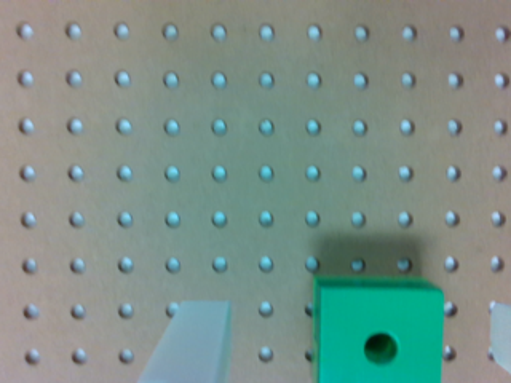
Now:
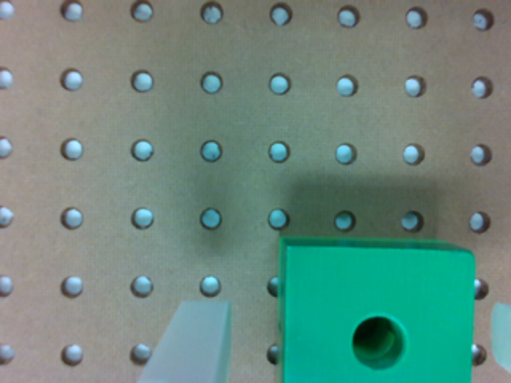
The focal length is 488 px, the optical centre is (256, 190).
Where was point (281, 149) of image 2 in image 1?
[314, 216]
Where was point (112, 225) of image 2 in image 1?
[199, 270]
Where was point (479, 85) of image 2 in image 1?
[451, 170]
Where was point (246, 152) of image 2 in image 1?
[290, 219]
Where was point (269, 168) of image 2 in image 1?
[305, 230]
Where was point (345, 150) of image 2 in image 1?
[358, 216]
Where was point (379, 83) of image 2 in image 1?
[381, 171]
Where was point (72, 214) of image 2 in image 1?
[172, 262]
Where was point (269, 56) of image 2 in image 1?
[305, 154]
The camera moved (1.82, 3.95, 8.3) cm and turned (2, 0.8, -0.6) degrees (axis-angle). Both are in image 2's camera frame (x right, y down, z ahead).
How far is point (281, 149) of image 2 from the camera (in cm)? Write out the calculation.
In image 1: (314, 216)
Lens distortion: small
With the camera's turn undone = (314, 216) rotated by (-2, -0.8, 0.6) degrees = (307, 234)
Parallax in y = 234 − 149 = 85 px
Pixels from centre = 234 − 190 = 44 px
Depth = (focal length × move down − pixels from centre × move ahead) ÷ parallax = (488 × 3.95 − 44 × 8.3) ÷ 85 = (1927.6 − 365.2) ÷ 85 = 1562.4 ÷ 85 = 18.4 cm
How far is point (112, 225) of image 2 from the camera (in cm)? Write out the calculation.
In image 1: (199, 270)
Lens distortion: small
With the camera's turn undone = (199, 270) rotated by (-2, -0.8, 0.6) degrees = (191, 287)
Parallax in x = 191 − 112 = 79 px
Pixels from centre = 191 − 256 = -65 px
Depth = (focal length × move right − pixels from centre × move ahead) ÷ parallax = (488 × 1.82 − (-65) × 8.3) ÷ 79 = (888.16 − (-539.5)) ÷ 79 = 1427.66 ÷ 79 = 18.1 cm
